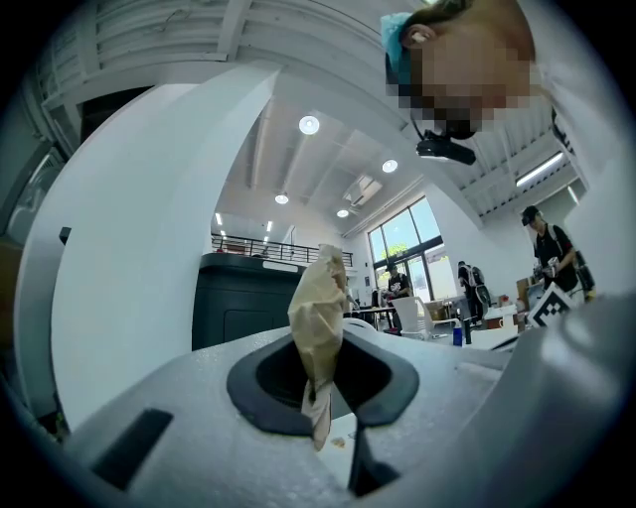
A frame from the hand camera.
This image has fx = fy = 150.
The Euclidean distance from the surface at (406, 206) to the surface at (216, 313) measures 6.73 m.
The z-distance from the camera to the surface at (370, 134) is 1.21 m.
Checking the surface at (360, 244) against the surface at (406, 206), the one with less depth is the surface at (406, 206).
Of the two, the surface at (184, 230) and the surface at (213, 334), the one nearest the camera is the surface at (184, 230).
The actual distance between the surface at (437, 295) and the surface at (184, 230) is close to 5.93 m.
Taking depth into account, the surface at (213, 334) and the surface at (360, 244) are 7.25 m apart.
